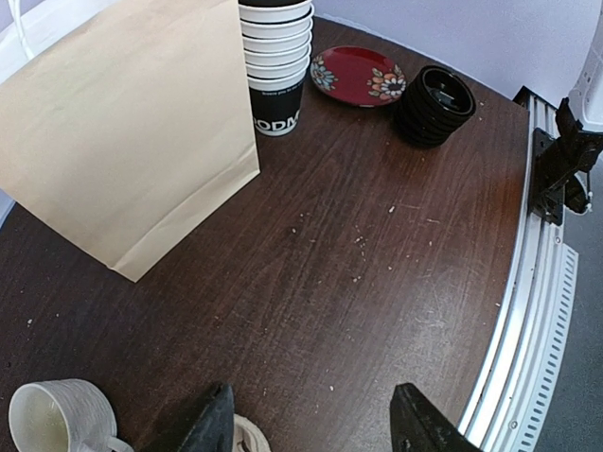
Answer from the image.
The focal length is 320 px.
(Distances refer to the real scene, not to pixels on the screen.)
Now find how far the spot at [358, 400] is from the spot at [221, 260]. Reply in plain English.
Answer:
From the spot at [221, 260] to the spot at [358, 400] it is 21.6 cm.
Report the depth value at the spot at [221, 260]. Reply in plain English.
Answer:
The spot at [221, 260] lies at roughly 35.4 cm from the camera.
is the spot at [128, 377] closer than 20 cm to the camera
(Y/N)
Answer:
N
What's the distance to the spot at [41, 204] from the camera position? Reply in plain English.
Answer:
From the lens, the spot at [41, 204] is about 17.4 cm away.
